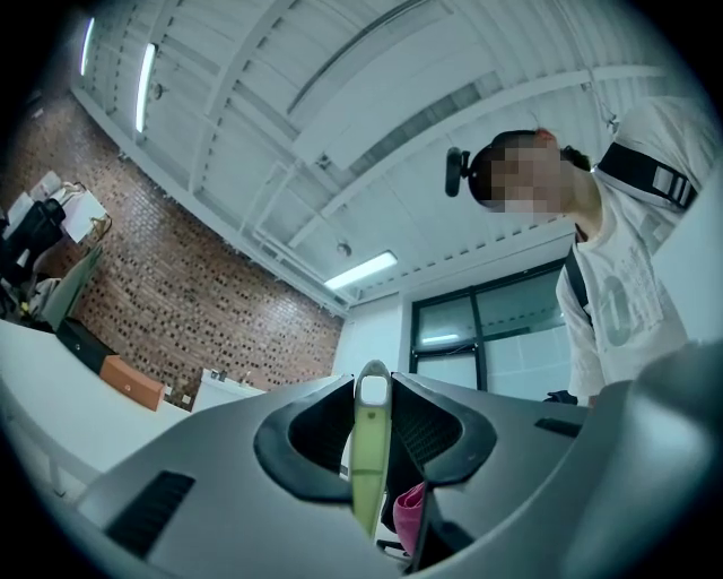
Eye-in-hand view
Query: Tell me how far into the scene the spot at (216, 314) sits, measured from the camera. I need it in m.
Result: It's roughly 1.74 m from the lens.
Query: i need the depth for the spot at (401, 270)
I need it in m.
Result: Roughly 2.66 m.
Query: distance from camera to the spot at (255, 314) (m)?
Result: The spot at (255, 314) sits about 2.15 m away.
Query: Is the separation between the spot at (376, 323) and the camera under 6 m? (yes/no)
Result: Yes.
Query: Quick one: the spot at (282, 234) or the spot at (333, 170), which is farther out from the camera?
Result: That's the spot at (282, 234).
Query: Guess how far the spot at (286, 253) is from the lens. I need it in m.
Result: Around 2.37 m.
